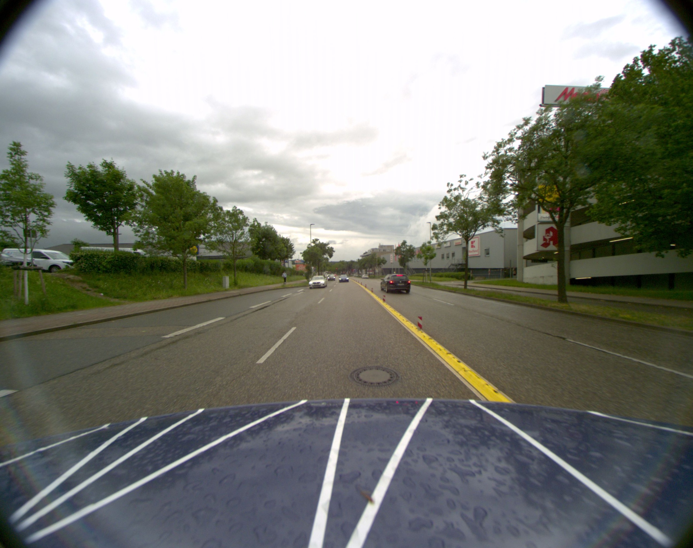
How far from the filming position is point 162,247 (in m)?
18.3

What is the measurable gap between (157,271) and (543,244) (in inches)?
1308

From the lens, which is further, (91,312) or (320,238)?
(320,238)

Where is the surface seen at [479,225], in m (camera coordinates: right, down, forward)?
(10.10, -3.90, 18.71)

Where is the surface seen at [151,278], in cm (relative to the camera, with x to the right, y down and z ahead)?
(-1531, 10, 1904)

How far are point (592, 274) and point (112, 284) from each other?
34829 mm

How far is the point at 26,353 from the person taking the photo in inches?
223

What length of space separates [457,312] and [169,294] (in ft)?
58.1

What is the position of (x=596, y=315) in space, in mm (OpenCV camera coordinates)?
(8719, 1374, 8538)

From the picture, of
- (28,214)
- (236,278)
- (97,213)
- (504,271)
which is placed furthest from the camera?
(504,271)

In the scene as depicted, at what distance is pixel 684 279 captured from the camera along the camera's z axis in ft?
59.1

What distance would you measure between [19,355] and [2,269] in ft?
34.4

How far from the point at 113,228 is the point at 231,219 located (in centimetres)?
1037

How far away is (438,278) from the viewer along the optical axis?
1757 inches

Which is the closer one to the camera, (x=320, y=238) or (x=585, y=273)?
(x=585, y=273)

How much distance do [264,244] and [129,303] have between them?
42.3 m

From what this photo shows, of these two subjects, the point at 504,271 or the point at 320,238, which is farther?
the point at 320,238

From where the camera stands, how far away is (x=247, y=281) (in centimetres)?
3401

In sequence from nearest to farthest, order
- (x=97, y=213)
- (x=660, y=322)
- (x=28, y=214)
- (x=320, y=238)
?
(x=660, y=322) < (x=28, y=214) < (x=97, y=213) < (x=320, y=238)

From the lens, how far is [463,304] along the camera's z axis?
40.8 ft

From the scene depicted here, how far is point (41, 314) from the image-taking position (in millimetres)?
9299

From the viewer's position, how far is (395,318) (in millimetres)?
8550

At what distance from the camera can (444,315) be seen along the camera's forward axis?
376 inches
